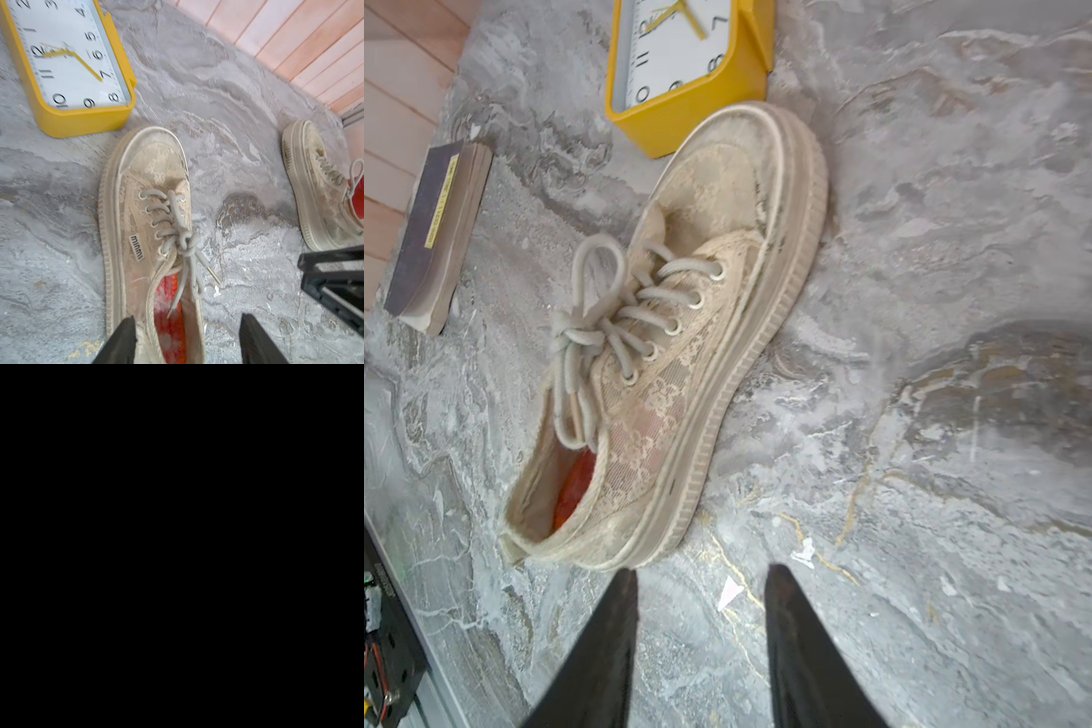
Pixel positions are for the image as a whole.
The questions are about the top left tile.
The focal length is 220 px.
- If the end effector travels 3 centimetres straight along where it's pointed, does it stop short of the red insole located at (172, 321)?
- Yes.
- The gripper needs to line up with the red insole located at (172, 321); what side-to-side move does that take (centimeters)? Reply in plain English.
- 1.4 centimetres to the left to line up with the red insole located at (172, 321).
